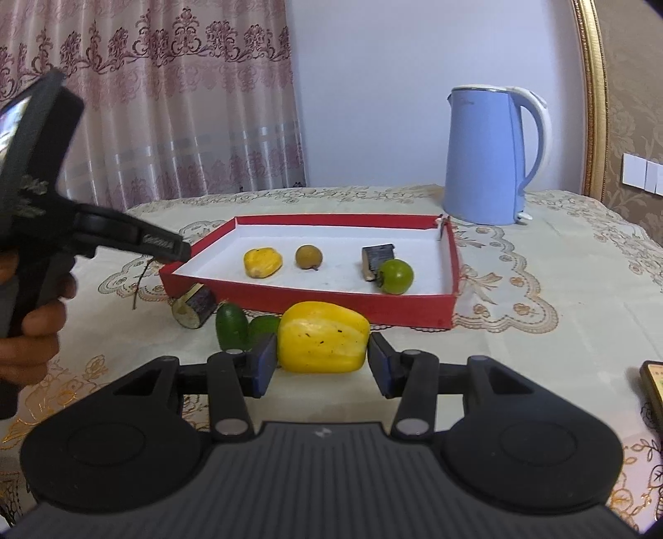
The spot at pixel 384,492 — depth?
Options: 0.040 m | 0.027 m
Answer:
0.040 m
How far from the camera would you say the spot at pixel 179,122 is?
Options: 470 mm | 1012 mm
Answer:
1012 mm
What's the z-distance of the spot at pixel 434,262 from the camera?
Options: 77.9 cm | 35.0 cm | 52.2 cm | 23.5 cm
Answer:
35.0 cm
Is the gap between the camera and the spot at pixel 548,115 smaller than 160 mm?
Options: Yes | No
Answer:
No
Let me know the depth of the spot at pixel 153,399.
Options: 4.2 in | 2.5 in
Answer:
2.5 in
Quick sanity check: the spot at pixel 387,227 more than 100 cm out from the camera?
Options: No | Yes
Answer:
No
